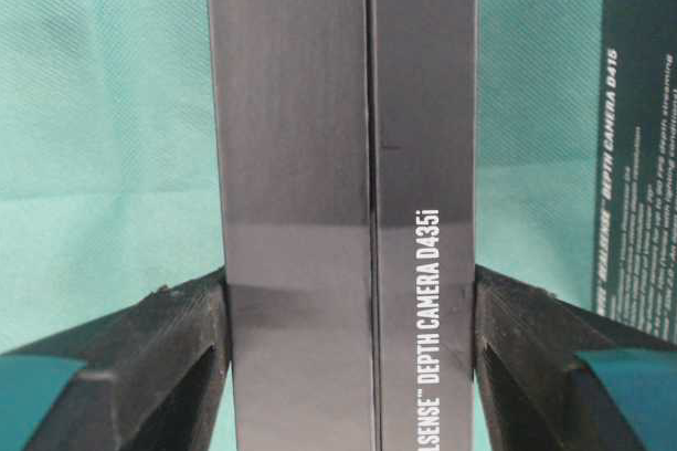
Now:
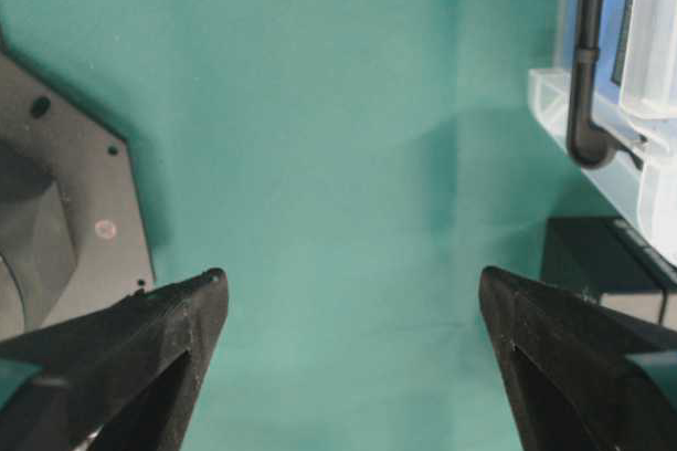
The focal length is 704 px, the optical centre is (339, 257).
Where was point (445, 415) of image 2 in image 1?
hidden
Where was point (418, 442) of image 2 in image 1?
hidden
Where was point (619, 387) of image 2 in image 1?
on the gripper
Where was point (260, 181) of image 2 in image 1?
out of view
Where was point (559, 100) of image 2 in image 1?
out of view
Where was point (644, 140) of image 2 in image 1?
out of view
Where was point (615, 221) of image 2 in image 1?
out of view
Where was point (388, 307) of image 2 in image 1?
out of view
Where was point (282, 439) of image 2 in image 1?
out of view
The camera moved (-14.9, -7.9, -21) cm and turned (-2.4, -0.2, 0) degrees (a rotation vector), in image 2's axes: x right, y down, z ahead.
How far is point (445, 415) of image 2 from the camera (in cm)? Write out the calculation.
In image 1: hidden, so can't triangulate
Estimated depth ≈ 49.0 cm
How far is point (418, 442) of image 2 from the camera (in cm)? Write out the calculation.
In image 1: hidden, so can't triangulate
Estimated depth ≈ 50.0 cm
